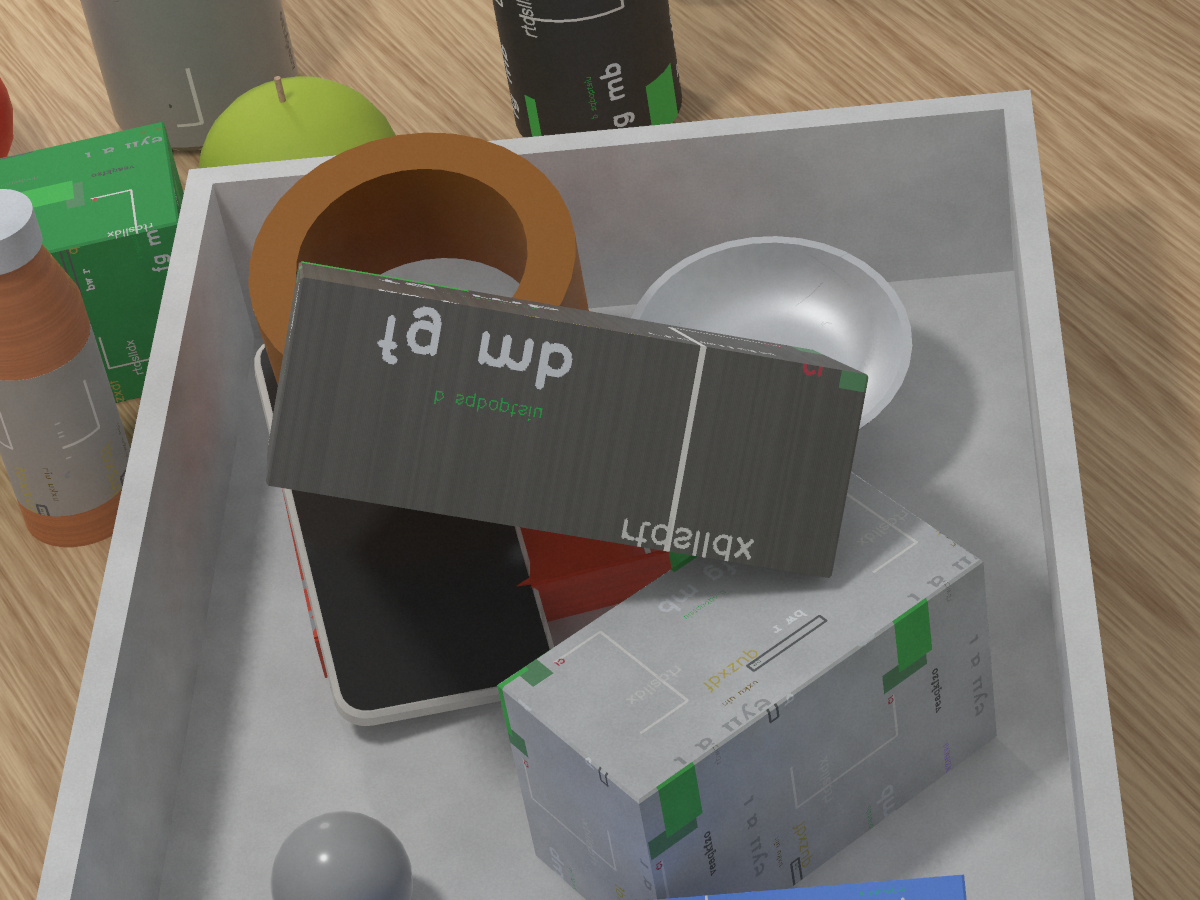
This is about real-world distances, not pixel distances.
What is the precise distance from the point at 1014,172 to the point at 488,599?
0.754 feet

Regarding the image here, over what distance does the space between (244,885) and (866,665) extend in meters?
0.21

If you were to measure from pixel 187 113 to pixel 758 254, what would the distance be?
281 mm

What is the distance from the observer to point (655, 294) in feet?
3.51

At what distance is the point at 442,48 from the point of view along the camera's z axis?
51.02 inches

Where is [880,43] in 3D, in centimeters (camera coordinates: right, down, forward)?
(11.2, -16.3, 125.6)

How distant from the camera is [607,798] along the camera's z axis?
881 mm

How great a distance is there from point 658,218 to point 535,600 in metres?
0.17

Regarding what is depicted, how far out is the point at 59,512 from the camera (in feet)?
3.56

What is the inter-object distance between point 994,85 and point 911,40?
0.05 m

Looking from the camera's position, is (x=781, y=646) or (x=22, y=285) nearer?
(x=781, y=646)

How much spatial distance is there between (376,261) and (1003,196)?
0.22 metres

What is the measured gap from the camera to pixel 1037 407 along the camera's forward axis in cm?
97.9

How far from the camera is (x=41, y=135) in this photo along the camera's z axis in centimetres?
128.8

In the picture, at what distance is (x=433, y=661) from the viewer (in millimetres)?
1002

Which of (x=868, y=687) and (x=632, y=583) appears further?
(x=632, y=583)

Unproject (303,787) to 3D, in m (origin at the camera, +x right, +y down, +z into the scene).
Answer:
(-0.094, 0.107, 0.990)

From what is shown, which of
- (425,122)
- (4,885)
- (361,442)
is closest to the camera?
(361,442)

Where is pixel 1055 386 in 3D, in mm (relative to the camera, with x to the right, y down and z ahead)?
(141, -20, 975)

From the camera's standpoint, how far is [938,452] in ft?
3.50

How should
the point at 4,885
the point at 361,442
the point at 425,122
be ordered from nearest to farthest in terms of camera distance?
the point at 361,442 < the point at 4,885 < the point at 425,122

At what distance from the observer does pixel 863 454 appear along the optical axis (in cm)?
107.1
